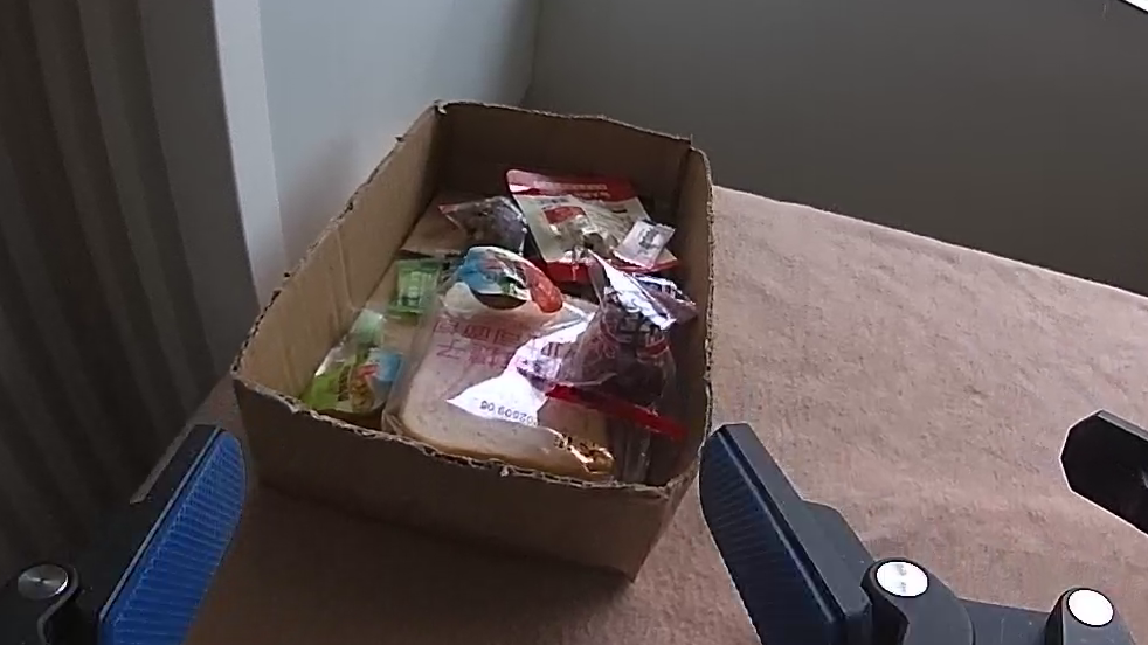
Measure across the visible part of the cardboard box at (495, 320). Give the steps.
True size ~ 17.5 cm
Edge pixels: (291, 274), (708, 368)
Size in pixels = sqrt((708 - 291)**2 + (368 - 274)**2) = 427 px
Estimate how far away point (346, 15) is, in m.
0.395
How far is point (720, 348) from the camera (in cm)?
35.9
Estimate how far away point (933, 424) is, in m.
0.312
